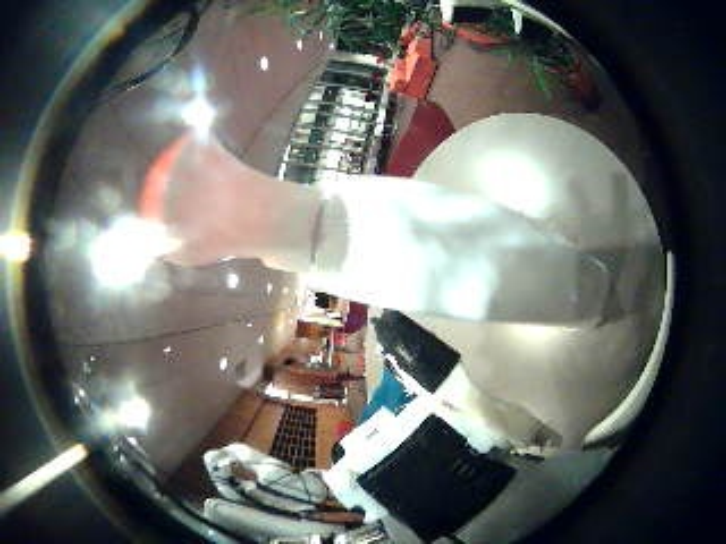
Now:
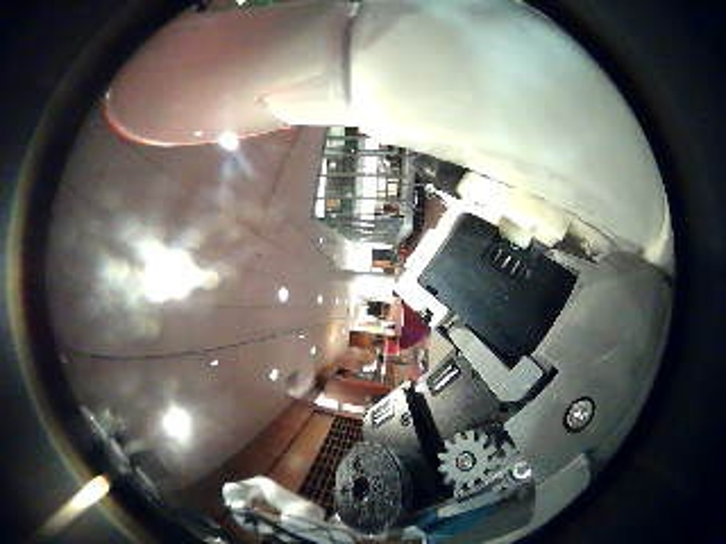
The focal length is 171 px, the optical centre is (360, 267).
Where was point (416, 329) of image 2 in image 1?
[358, 318]
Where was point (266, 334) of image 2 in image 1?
[216, 321]
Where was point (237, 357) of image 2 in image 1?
[188, 344]
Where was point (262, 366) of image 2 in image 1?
[211, 354]
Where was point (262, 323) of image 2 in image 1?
[211, 309]
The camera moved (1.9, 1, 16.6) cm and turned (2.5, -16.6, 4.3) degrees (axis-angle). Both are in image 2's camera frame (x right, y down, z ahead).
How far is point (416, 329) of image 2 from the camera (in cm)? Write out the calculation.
Same point in image 1: (358, 318)
Lens distortion: small
Corrected for the turn = (358, 318) rotated by (-2.5, 16.6, -4.3) degrees = (414, 327)
Shift in x = 414 − 416 = -2 px, too small to triangulate
Depth ≈ 140.8 cm
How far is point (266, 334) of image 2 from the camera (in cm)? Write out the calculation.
Same point in image 1: (216, 321)
Lens distortion: too large to triangulate
Depth ≈ 281.1 cm
